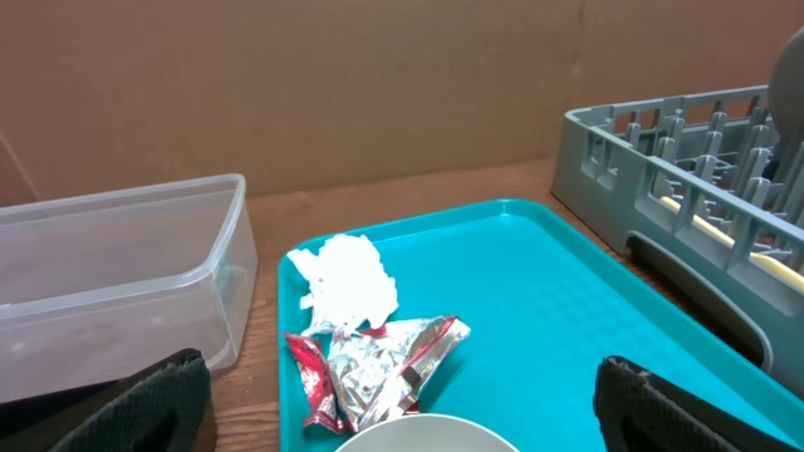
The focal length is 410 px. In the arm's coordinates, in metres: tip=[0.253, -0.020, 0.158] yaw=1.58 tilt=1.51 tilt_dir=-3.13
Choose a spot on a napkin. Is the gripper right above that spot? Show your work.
Napkin: pixel (342, 283)
Spot straight below the gripper: below the image
Offset right in the image ~ -0.059 m
Offset up in the image ~ 0.199 m
Image right, in the arm's axes = (cos(yaw), sin(yaw)) = (cos(1.58), sin(1.58)) = (-0.009, 1.000)
Image up, in the arm's axes = (-sin(yaw), cos(yaw)) = (-1.000, -0.009)
Move = offset right * image right + offset up * image up = -0.059 * (-0.009, 1.000) + 0.199 * (-1.000, -0.009) = (-0.198, -0.061) m
New position = tip + move = (0.253, -0.020) + (-0.198, -0.061) = (0.055, -0.081) m
Distance to move = sqrt((-0.198)**2 + (-0.061)**2) = 0.207 m
Lined up (within 0.02 m)? 0.207 >= 0.02, so no
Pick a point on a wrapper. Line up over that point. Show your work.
Wrapper: pixel (376, 369)
Spot straight below the gripper: below the image
Offset right in the image ~ -0.028 m
Offset up in the image ~ 0.122 m
Image right, in the arm's axes = (cos(yaw), sin(yaw)) = (cos(1.58), sin(1.58)) = (-0.009, 1.000)
Image up, in the arm's axes = (-sin(yaw), cos(yaw)) = (-1.000, -0.009)
Move = offset right * image right + offset up * image up = -0.028 * (-0.009, 1.000) + 0.122 * (-1.000, -0.009) = (-0.122, -0.029) m
New position = tip + move = (0.253, -0.020) + (-0.122, -0.029) = (0.131, -0.049) m
Distance to move = sqrt((-0.122)**2 + (-0.029)**2) = 0.125 m
Lined up before the move (within 0.02 m)? 0.125 >= 0.02, so no
